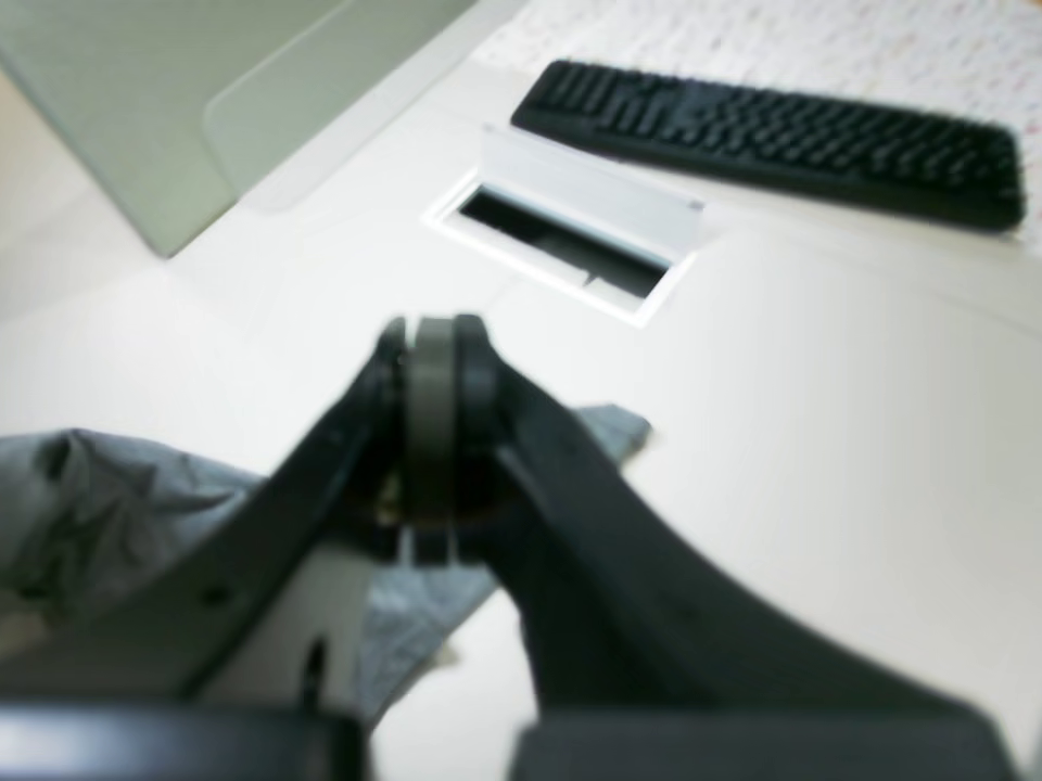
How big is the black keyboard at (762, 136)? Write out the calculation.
Real size ≈ 43.0 cm
Edges: (527, 95), (1020, 182)
Size in pixels = sqrt((1020 - 527)^2 + (182 - 95)^2) = 501 px
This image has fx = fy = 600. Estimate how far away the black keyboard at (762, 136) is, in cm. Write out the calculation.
Depth = focal length * real size / size in pixels = 600 * 43.0 / 501 = 51.5 cm
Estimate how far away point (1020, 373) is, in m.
0.430
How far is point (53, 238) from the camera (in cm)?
61.3
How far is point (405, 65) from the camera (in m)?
0.696
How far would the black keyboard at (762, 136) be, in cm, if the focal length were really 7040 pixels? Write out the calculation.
Depth = focal length * real size / size in pixels = 7040 * 43.0 / 501 = 604.2 cm
